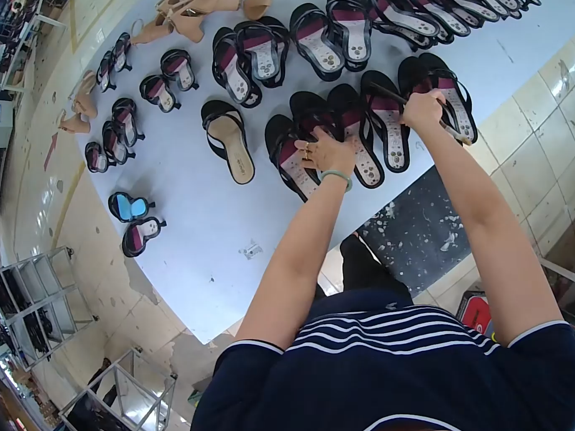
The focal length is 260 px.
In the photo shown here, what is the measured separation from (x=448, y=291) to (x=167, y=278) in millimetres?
1425

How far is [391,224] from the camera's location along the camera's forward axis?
2.076 ft

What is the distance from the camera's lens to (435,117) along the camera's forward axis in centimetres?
38.7

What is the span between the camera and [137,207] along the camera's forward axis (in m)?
0.661

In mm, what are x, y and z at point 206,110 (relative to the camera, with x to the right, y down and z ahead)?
(-224, -269, 614)

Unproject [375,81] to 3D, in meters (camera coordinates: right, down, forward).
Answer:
(0.198, -0.325, 0.529)

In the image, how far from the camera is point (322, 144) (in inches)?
19.38

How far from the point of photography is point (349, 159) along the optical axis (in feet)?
1.523

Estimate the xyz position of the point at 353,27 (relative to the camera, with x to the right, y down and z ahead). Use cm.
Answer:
(12.8, -42.3, 44.8)

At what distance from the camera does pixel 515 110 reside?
3.142 feet

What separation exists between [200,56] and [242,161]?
37.6cm

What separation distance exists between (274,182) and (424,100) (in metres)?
0.386

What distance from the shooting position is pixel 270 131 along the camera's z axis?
23.17 inches

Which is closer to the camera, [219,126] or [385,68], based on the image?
[385,68]

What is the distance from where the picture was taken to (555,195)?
955 mm

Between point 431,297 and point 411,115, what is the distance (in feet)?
4.100

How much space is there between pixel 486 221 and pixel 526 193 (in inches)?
53.69

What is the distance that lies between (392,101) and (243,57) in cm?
36.4

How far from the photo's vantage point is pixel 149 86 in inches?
24.75
